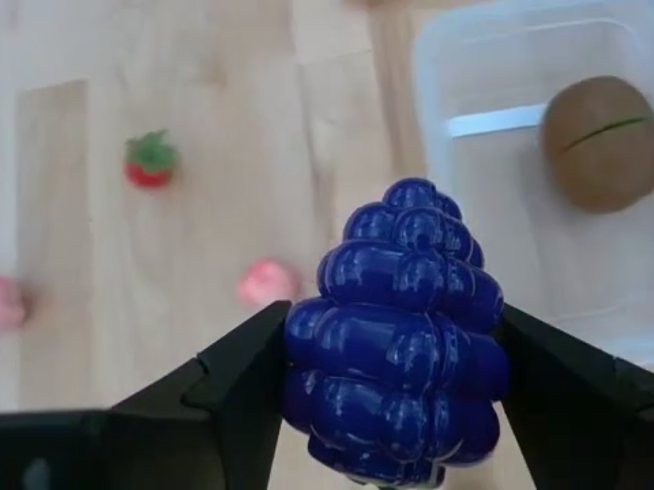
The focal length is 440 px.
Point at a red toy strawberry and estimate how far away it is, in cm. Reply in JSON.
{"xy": [153, 155], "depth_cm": 25.8}
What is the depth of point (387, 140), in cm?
25.7
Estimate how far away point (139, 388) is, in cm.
24.9
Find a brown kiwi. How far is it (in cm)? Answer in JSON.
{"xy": [601, 136], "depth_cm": 20.5}
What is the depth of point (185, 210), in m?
0.265
